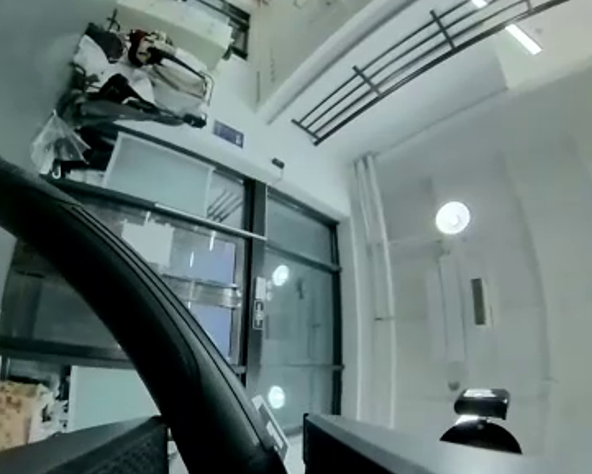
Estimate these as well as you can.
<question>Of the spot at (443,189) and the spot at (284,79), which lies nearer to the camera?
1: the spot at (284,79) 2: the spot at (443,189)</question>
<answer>1</answer>
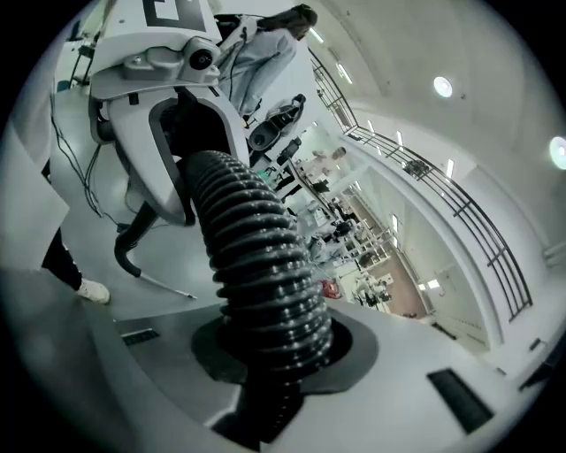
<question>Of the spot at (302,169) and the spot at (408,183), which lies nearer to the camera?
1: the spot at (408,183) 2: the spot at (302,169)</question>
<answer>2</answer>
